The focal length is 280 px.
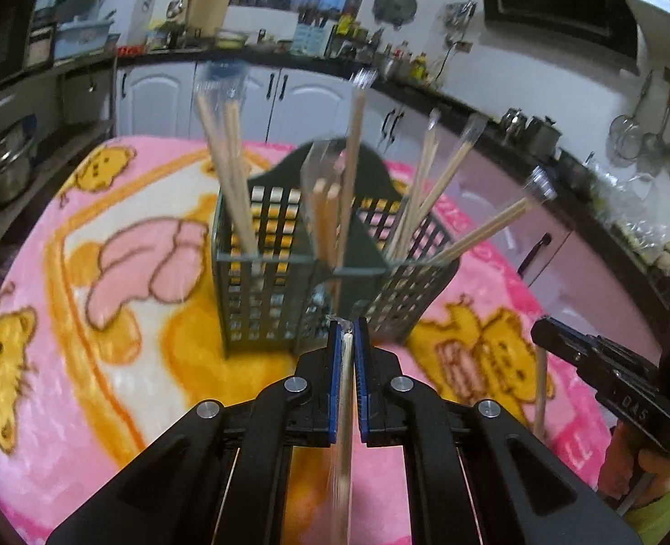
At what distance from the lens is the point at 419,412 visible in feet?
0.215

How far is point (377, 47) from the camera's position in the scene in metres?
1.395

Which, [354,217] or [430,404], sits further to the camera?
[354,217]

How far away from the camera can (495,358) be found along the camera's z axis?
288 mm

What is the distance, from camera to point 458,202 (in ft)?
2.200

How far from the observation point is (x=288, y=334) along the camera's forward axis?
0.219 metres

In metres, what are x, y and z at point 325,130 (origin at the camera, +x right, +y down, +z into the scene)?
(-0.054, -0.736, 1.326)

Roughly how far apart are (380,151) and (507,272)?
806mm

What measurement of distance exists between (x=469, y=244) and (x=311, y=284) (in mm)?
118

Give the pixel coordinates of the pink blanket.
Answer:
[71, 293]

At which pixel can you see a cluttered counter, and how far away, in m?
[325, 34], 1.310 m

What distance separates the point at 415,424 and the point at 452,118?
31.17 inches

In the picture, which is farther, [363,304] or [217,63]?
[217,63]

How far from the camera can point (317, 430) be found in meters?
0.067

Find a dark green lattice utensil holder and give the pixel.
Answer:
(271, 266)

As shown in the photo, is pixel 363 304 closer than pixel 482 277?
Yes

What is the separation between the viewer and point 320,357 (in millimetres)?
96

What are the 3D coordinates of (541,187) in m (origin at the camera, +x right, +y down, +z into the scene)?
(0.126, -0.051, 0.131)

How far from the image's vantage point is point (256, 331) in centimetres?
20.7

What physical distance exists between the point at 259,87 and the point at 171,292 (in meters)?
1.238
